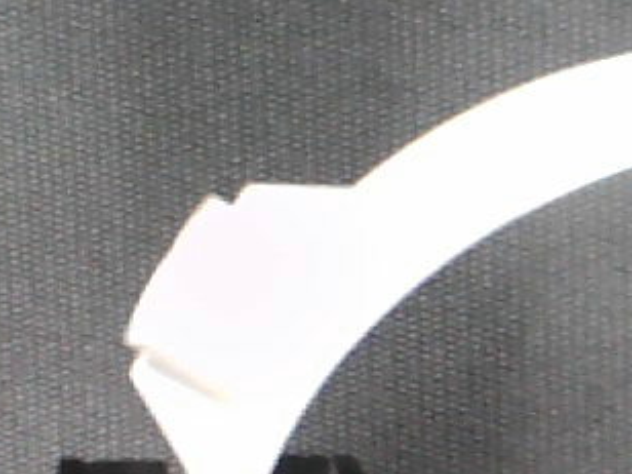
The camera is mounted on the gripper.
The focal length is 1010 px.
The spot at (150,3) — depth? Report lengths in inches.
8.1 in

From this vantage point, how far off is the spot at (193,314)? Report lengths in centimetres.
10.0 cm

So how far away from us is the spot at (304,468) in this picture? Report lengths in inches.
4.3 in

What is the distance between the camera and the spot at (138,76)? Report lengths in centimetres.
20.5 cm

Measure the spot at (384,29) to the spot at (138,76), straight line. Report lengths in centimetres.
5.0 cm

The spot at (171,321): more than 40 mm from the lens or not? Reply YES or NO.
YES

